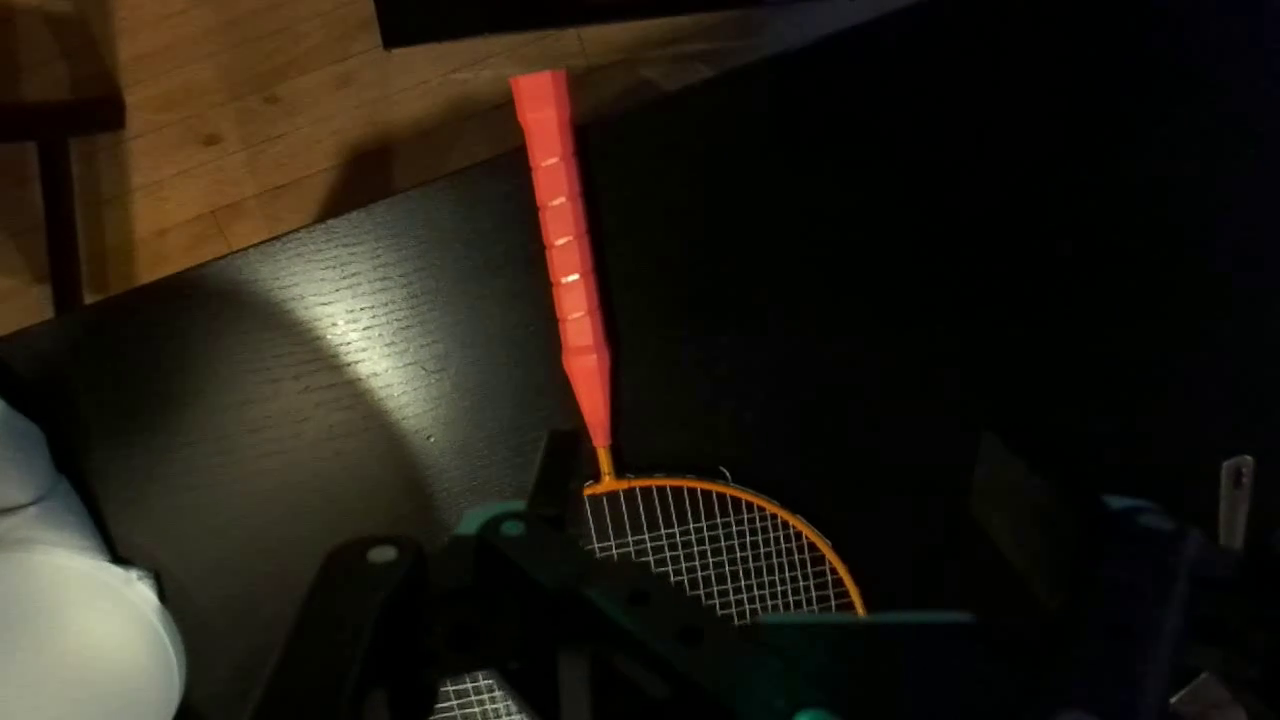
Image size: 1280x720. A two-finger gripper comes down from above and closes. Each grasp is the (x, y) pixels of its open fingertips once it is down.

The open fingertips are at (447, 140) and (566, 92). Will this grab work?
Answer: No

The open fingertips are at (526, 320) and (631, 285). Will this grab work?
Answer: Yes

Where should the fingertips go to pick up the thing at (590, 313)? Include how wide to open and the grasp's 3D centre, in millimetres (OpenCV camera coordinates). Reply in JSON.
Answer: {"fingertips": [[538, 324], [620, 298]], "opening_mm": 48, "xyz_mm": [-36, -30, 407]}

